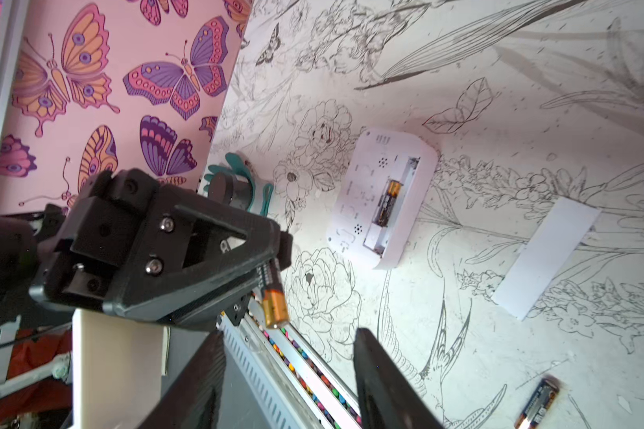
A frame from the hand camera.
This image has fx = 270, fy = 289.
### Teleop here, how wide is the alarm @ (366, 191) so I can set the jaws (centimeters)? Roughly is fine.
About 9 cm.

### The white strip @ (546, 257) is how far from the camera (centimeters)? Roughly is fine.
About 21 cm from the camera.

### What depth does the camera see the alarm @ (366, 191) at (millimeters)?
Somewhere near 286 mm.

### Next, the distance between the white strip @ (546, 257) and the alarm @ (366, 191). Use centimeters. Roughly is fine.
I get 15 cm.

